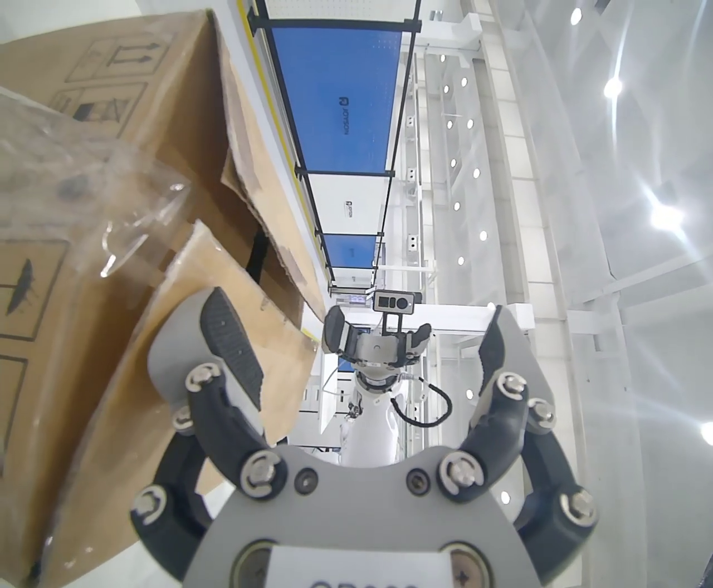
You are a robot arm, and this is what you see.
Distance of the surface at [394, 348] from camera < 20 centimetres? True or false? False.
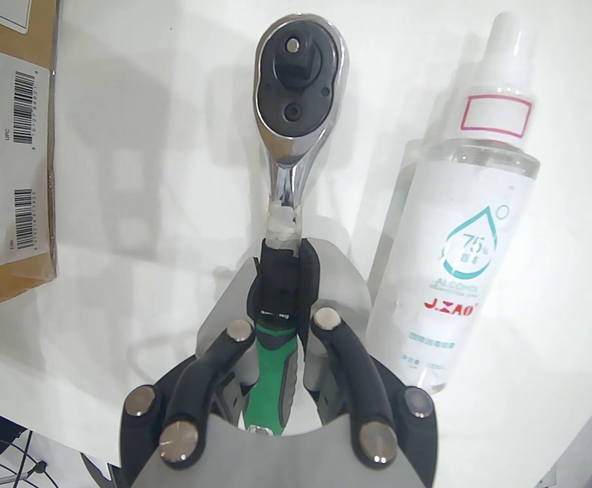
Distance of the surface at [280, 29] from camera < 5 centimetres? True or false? False.
